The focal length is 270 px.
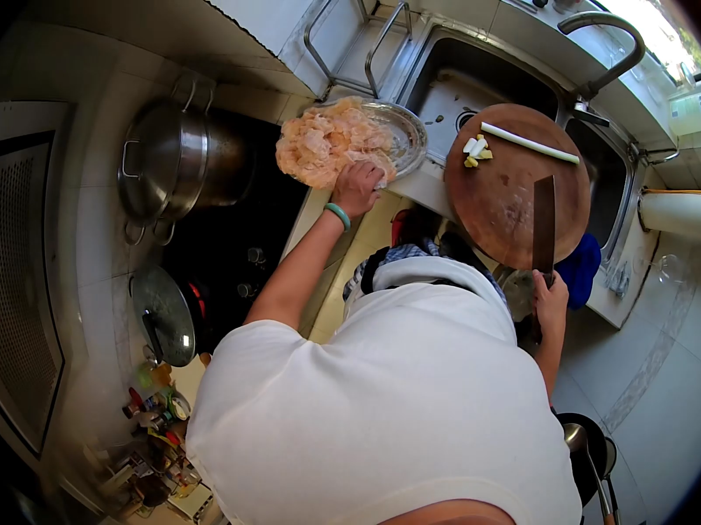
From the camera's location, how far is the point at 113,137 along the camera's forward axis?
1.545 ft

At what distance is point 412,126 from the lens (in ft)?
1.746

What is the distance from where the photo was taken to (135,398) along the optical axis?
0.770m

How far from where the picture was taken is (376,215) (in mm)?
1427

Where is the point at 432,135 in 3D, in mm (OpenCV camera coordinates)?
(252, -388, 733)

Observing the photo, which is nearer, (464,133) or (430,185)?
(464,133)

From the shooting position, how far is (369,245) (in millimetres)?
1490

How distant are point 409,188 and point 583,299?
0.549 meters

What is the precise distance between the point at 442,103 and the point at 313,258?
64.7 cm

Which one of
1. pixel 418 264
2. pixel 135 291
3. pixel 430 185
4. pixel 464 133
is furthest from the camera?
pixel 135 291

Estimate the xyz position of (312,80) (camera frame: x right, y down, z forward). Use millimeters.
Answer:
(-84, -415, 511)

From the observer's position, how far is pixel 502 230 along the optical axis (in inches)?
19.23

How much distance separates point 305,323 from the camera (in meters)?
1.509

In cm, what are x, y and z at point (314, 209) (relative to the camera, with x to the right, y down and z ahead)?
(-8.6, -12.6, 63.7)

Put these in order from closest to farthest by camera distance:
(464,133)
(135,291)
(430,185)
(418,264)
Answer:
(418,264) → (464,133) → (430,185) → (135,291)

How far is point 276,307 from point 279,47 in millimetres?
447

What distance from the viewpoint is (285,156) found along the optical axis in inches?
22.90

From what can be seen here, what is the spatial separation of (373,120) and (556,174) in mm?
441

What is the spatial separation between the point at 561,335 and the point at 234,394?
18.08 inches

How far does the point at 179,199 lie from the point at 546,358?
0.709 m

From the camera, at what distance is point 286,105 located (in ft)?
1.996

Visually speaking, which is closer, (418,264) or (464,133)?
(418,264)

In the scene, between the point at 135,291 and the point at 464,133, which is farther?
the point at 135,291
